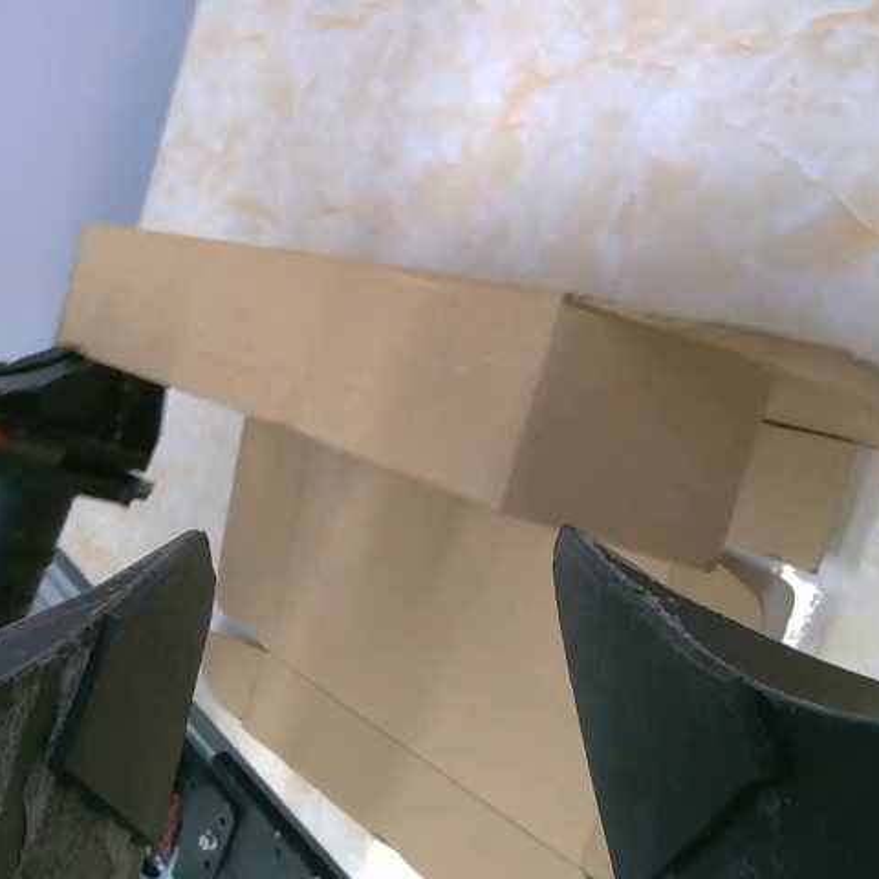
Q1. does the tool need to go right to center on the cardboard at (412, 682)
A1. yes

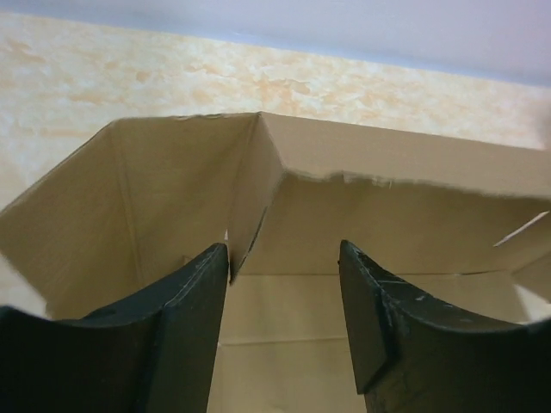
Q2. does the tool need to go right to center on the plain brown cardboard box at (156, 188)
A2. no

